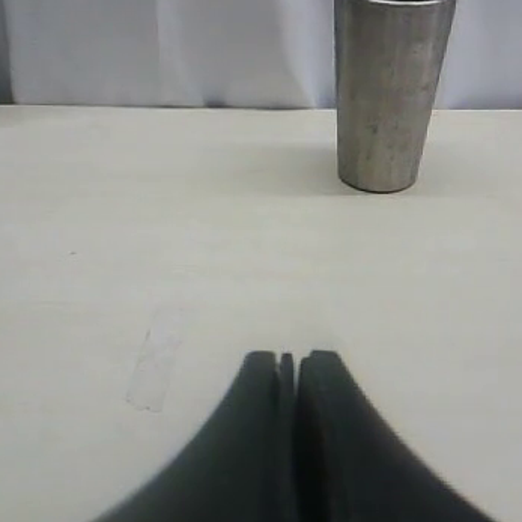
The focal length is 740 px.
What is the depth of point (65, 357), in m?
0.393
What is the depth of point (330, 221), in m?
0.513
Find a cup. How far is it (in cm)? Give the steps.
Position in the image: (393, 78)
Edges: (336, 81), (438, 81)
Size in the image = 438 - 336 = 102 px
Real size ≈ 7.0 cm
Distance = focal length × real size / size in the image = 740 × 7.0 / 102 = 50.8 cm
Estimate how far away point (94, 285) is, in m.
0.447
